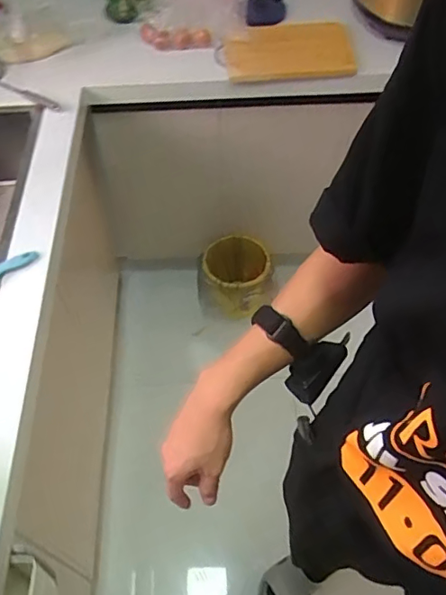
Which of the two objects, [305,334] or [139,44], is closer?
[305,334]

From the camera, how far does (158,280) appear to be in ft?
6.665

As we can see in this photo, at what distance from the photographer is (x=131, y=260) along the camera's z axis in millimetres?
1799

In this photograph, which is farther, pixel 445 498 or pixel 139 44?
pixel 139 44

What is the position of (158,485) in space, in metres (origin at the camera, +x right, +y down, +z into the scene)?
(-0.283, 0.820, 2.244)

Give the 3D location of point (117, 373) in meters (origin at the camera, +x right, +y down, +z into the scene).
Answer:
(-0.409, 0.295, 2.002)

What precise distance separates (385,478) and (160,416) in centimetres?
186.2

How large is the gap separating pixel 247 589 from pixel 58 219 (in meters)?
1.202

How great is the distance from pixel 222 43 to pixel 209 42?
0.109 feet

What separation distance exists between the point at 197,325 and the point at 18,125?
3.587 feet

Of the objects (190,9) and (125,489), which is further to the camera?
(125,489)

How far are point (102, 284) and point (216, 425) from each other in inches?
61.88

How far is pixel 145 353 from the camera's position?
2.052 m

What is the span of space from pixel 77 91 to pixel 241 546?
1346 millimetres

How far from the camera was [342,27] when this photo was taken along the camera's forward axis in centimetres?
137.1

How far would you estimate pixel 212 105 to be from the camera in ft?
4.367

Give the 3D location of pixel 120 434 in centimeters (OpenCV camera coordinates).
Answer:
(-41.4, 55.3, 207.4)

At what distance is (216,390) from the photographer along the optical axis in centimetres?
50.8

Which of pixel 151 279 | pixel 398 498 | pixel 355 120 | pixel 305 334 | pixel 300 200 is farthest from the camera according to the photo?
pixel 151 279

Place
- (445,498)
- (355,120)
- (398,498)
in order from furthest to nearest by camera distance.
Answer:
(355,120) → (398,498) → (445,498)

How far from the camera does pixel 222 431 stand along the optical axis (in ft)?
1.697

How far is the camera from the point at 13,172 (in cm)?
150.2

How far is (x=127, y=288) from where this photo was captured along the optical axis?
1.985 m
